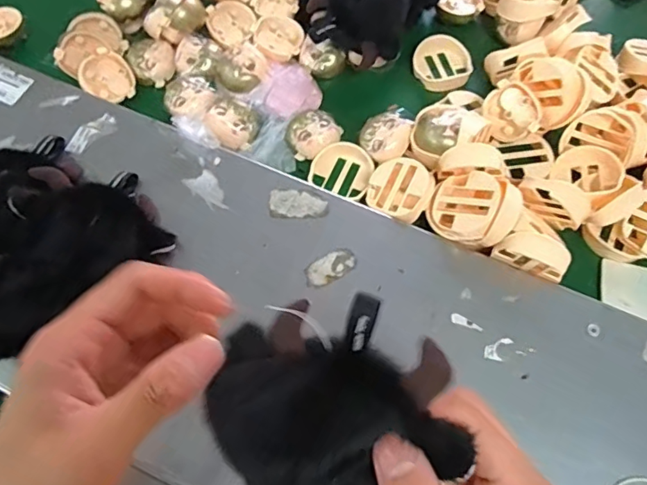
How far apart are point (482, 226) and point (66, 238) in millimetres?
299

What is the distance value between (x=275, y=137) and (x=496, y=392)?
0.921 feet

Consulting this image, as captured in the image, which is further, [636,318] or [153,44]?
[153,44]

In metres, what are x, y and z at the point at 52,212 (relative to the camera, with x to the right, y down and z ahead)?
(-0.189, -0.021, 0.357)

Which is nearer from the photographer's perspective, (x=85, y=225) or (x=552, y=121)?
(x=85, y=225)

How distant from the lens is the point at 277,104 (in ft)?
1.559

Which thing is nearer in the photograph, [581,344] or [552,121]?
[581,344]

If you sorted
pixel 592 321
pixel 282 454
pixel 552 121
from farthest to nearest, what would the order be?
pixel 552 121, pixel 592 321, pixel 282 454

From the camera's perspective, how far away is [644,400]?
0.356m

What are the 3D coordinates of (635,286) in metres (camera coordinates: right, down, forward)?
(0.255, 0.036, 0.410)

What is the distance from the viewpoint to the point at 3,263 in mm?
344

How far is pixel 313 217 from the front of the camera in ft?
1.359

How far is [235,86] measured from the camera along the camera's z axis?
47.9 cm

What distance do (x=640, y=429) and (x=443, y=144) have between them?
253 millimetres

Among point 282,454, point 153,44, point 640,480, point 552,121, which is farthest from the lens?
point 153,44

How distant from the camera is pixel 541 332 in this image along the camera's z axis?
0.378 meters

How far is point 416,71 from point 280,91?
13.7 cm

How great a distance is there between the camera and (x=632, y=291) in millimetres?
407

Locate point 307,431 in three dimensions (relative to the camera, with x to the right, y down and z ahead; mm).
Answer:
(-6, 75, 203)

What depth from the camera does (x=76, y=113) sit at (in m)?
0.446

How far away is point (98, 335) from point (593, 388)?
1.073ft

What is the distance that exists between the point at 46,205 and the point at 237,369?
22.6 cm

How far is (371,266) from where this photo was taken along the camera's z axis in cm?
39.6
